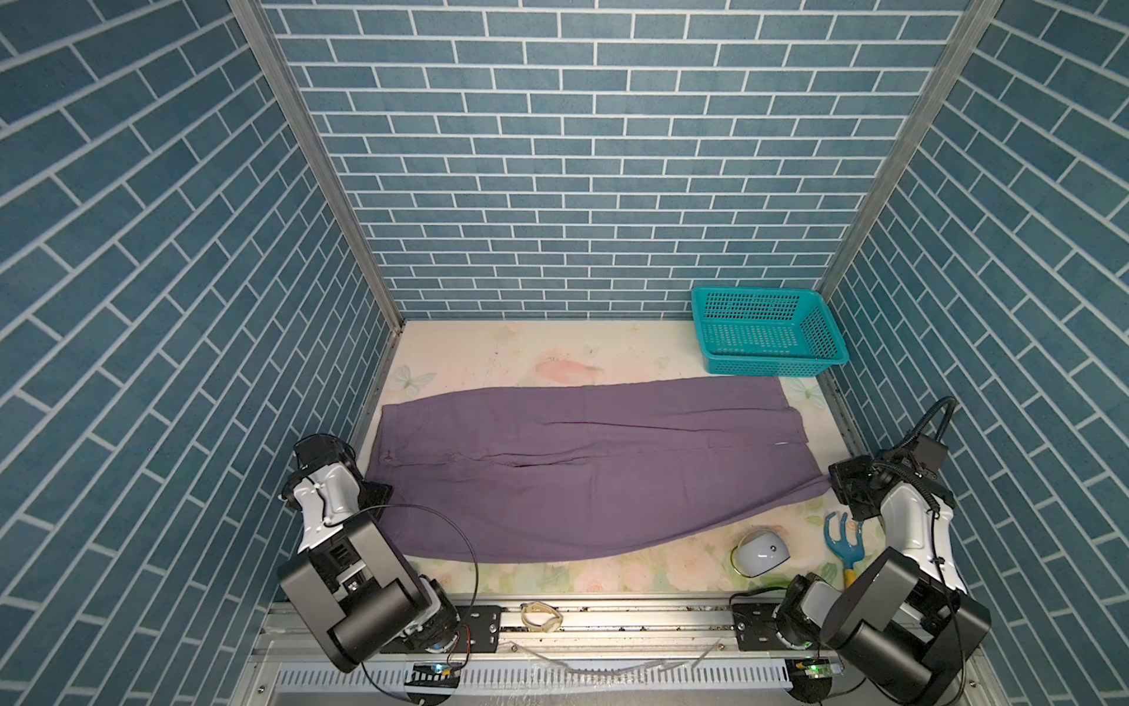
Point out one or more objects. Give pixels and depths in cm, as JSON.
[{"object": "teal plastic mesh basket", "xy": [738, 331], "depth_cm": 121.7}]
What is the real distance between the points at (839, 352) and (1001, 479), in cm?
41.7
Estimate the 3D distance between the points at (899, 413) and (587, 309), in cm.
78.5
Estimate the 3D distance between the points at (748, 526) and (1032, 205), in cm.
70.0
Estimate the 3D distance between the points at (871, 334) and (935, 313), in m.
0.183
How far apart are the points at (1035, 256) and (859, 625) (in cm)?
61.0
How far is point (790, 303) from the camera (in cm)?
119.4
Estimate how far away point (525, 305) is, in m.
1.240
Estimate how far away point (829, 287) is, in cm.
115.5
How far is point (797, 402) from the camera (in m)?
1.078
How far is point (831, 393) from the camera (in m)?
1.138
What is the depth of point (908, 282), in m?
0.890
